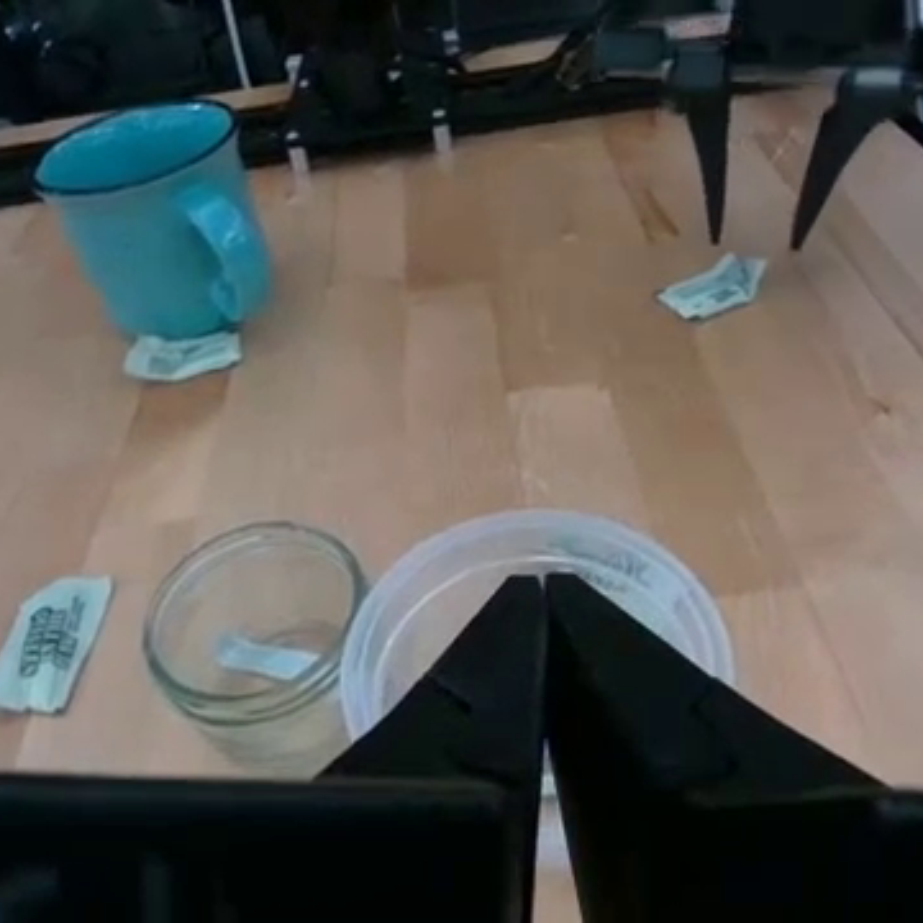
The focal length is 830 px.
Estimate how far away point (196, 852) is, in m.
0.036
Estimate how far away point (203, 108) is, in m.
0.442
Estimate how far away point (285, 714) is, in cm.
24.2
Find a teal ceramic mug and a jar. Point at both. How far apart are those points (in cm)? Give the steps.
Teal ceramic mug: at (160, 211), depth ≈ 40.2 cm
Jar: at (229, 673), depth ≈ 29.2 cm
Offset across the image ≈ 20.7 cm
Depth offset = 40.2 − 29.2 = 11.0 cm
Distance = √(offset across the image² + depth offset²) = √(20.7² + 11.0²) = 23.4 cm
